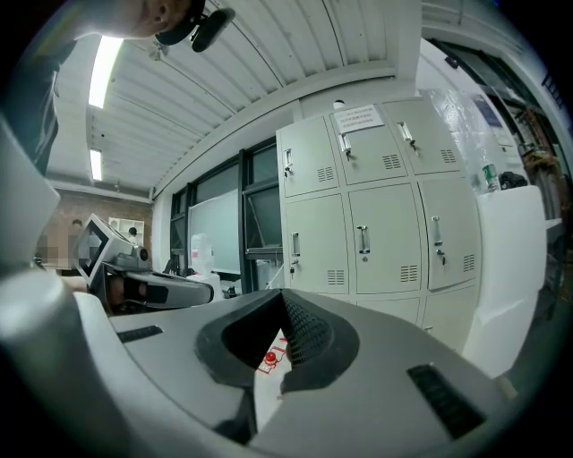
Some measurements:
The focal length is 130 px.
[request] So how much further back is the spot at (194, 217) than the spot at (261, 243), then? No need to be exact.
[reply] It's 76 centimeters farther away.
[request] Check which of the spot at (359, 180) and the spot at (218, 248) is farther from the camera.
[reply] The spot at (218, 248).
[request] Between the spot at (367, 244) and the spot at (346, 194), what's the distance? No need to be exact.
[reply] Just about 22 centimeters.
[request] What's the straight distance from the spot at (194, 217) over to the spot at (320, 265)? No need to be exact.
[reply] Somewhere around 282 centimeters.
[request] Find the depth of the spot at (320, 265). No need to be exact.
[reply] Somewhere near 55 centimeters.
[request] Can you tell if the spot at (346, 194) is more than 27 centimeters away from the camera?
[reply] yes
